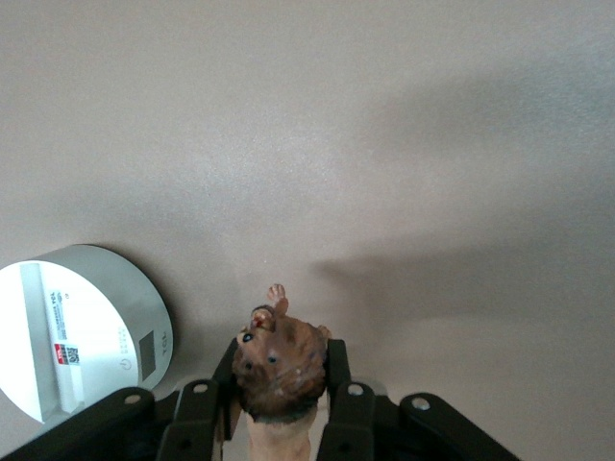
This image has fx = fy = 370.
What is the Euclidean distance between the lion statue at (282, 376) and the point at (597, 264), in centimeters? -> 16.9
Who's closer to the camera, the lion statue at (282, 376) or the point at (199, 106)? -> lion statue at (282, 376)
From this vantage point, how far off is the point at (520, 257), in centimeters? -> 19.2
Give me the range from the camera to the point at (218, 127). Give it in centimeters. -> 21.0
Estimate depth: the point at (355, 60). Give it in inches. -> 7.4
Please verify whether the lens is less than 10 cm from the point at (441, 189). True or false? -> false
